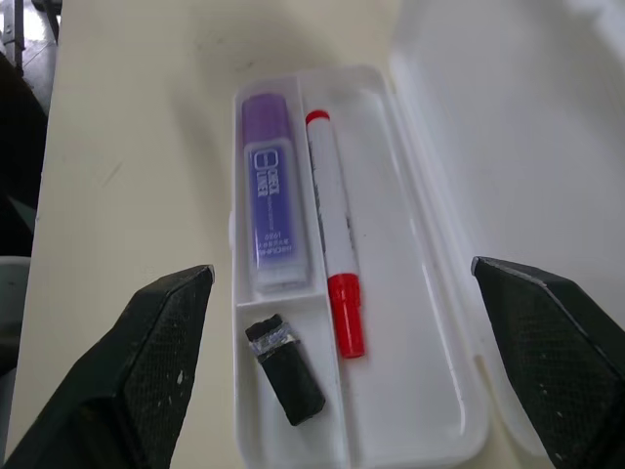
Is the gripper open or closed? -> The gripper is open.
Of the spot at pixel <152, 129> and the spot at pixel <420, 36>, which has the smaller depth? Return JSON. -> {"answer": "spot at pixel <420, 36>"}
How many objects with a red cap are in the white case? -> There is one object with a red cap.
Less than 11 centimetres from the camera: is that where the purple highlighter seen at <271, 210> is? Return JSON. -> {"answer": false}
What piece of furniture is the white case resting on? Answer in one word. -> Table
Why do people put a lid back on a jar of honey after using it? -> To keep out dirt and moisture
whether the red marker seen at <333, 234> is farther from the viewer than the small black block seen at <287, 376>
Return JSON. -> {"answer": true}
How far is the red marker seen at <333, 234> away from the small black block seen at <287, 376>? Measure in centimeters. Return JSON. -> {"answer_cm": 6.9}
